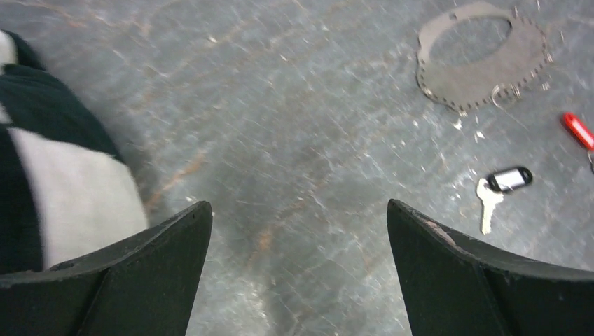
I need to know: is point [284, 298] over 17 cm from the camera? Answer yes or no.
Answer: Yes
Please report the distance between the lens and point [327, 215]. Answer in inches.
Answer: Roughly 11.3 in.
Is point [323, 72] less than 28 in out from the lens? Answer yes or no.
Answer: Yes
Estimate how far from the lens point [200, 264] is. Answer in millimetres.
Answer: Close to 135 mm.
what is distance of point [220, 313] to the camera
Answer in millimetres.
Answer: Close to 263 mm.
